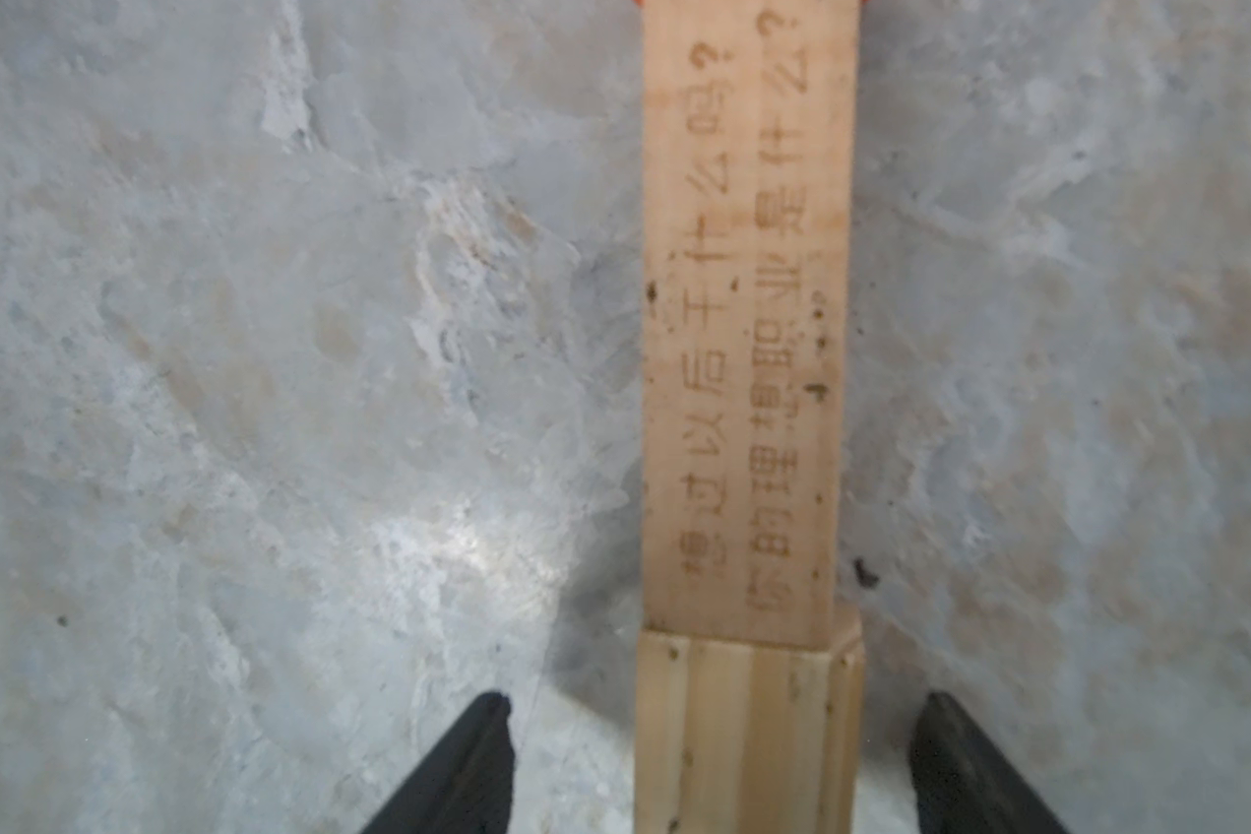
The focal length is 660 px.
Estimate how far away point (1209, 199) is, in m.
0.082
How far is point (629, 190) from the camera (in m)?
0.093
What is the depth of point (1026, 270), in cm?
8.7
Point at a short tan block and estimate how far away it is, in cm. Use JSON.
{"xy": [745, 712], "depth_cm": 8.6}
